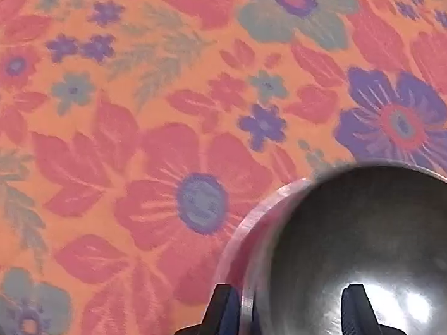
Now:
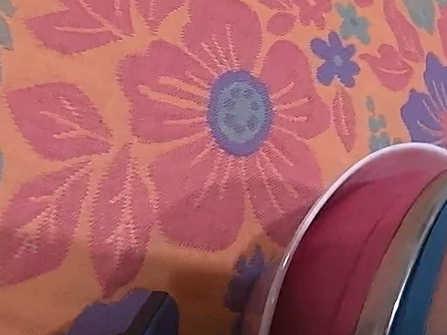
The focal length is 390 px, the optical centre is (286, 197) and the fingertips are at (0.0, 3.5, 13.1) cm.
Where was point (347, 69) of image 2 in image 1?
[275, 127]
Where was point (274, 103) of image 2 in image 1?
[224, 185]
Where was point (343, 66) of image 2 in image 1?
[270, 127]
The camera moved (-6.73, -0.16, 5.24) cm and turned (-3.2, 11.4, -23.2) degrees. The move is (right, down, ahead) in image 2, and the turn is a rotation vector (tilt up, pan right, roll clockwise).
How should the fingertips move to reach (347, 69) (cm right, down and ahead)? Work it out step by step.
Same point in image 1: (275, 127)
Lens distortion: small
Corrected for the turn = (275, 127) rotated by (3.2, -11.4, 23.2) degrees = (232, 89)
Shift in x = 232 − 347 = -115 px
Pixels from centre = 232 − 286 = -54 px
Depth = (focal length × move right − pixels from centre × move ahead) / shift = (390 × (-6.73) − (-54) × 5.24) / (-115) = (-2624.7 − (-282.96)) / (-115) = -2341.74 / (-115) = 20.4 cm
Right of the camera ≈ 3.3 cm
Down from the camera ≈ -7.0 cm
Offset = (right, down, depth) − fingertips = (3.3, -7.0, 20.4) − (0.0, 3.5, 13.1) = (3.3, -10.5, 7.3) cm
Between the fingers? no
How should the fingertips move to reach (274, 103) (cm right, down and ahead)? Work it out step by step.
Same point in image 1: (224, 185)
Lens distortion: small
Corrected for the turn = (224, 185) rotated by (3.2, -11.4, 23.2) degrees = (157, 122)
Shift in x = 157 − 274 = -117 px
Pixels from centre = 157 − 286 = -129 px
Depth = (focal length × move right − pixels from centre × move ahead) / shift = (390 × (-6.73) − (-129) × 5.24) / (-117) = (-2624.7 − (-675.96)) / (-117) = -1948.74 / (-117) = 16.7 cm
Right of the camera = (x − centre x) × depth / focal length = (274 − 286) × 16.7 / 390 = -0.5 cm
Down from the camera = (y − centre y) × depth / focal length = (103 − 197) × 16.7 / 390 = -4.0 cm
Offset = (right, down, depth) − fingertips = (-0.5, -4.0, 16.7) − (0.0, 3.5, 13.1) = (-0.5, -7.5, 3.6) cm
Between the fingers? no
